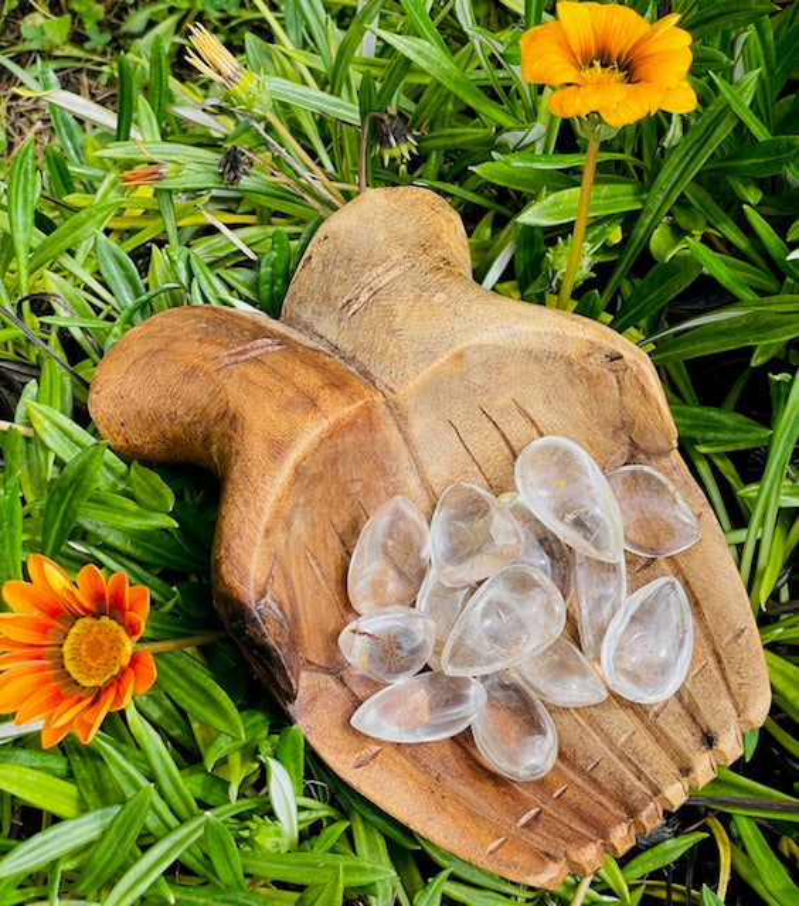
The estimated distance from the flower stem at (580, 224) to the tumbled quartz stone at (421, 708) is 0.171 m.
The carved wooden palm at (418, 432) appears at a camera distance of 0.527 m.
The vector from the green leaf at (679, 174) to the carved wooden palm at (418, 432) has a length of 0.145 m.
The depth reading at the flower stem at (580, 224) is 0.526 m.
